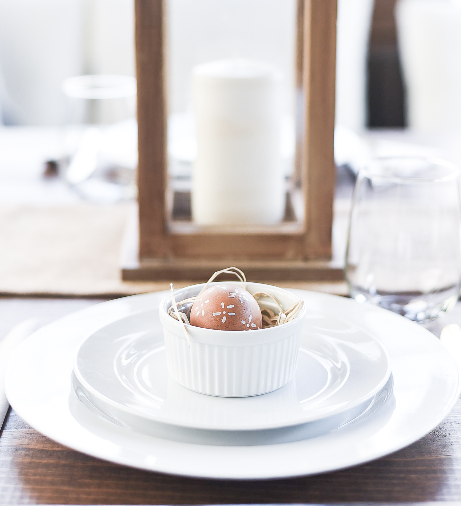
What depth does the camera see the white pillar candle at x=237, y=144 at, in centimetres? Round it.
82 centimetres.
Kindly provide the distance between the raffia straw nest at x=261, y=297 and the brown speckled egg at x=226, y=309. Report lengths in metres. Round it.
0.05 metres.
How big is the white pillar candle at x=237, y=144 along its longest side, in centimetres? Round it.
15 centimetres.
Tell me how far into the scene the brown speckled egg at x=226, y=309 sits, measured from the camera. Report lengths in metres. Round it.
0.58 metres.
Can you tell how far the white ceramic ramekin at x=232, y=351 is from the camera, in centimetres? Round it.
56 centimetres.
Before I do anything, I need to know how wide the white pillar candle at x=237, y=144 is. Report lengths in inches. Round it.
3 inches.
